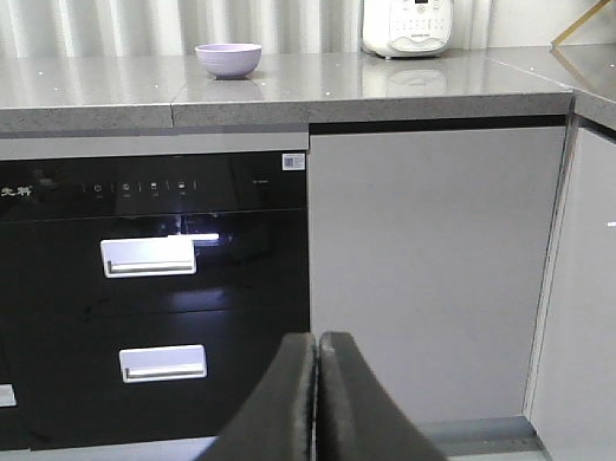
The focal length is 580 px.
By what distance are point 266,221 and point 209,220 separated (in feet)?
0.333

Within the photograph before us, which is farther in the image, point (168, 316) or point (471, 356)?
point (471, 356)

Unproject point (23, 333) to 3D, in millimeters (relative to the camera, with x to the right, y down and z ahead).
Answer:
(-542, 197, 1138)

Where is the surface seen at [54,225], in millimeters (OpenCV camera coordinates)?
(-446, -9, 1054)

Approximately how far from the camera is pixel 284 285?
1.134 meters

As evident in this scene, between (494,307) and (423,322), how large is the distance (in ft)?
0.481

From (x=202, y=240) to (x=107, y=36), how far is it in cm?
79.4

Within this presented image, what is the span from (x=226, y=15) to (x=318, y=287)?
0.755m

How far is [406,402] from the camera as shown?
4.176 feet

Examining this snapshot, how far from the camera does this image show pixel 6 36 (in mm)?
1553

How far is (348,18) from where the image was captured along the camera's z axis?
4.880 ft

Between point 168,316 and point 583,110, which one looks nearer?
point 583,110

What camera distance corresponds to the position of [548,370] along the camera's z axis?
119.2 cm

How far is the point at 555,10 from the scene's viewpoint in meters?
1.507

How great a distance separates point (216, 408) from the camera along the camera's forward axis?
1237 mm

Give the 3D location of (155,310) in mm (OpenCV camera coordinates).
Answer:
(-291, 153, 1130)

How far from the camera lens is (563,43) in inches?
59.15

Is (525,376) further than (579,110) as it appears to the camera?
Yes

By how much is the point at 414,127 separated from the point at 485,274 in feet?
1.134

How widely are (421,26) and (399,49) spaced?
68 millimetres

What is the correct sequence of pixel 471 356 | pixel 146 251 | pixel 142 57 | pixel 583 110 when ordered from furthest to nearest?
1. pixel 142 57
2. pixel 471 356
3. pixel 146 251
4. pixel 583 110

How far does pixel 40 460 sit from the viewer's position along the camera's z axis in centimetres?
127.6

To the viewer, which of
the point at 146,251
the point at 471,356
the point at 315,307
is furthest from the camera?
the point at 471,356
